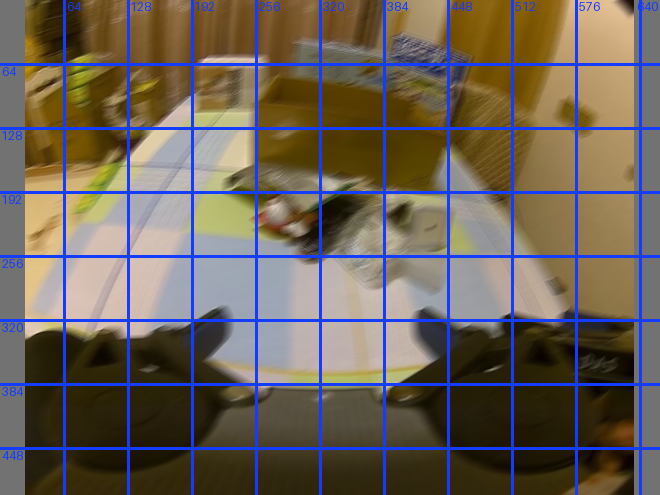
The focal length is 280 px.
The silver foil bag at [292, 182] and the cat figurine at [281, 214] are 4.1 cm apart.
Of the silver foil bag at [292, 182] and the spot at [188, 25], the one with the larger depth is the spot at [188, 25].
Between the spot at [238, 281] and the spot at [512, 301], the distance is 37.3 cm.
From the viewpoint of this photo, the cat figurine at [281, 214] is 34.5 cm away.
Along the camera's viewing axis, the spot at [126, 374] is 5.6 cm out.
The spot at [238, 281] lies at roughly 30.4 cm from the camera.
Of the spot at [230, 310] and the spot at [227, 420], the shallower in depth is the spot at [227, 420].
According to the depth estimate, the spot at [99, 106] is 79.9 cm from the camera.
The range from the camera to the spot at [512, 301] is 34.2 cm.
